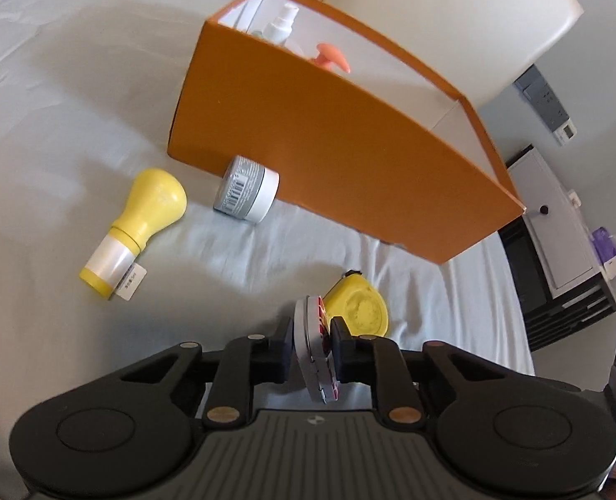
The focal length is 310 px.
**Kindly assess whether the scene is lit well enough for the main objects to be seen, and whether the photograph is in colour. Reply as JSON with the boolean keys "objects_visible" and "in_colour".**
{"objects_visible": true, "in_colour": true}

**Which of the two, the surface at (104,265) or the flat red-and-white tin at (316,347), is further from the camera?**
the surface at (104,265)

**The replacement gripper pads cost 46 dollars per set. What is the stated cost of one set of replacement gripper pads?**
46 dollars

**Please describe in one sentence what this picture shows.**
A black two-jawed gripper holds a thin, light-coloured object above a pale covered surface on which an orange-sided open box and several small items rest.

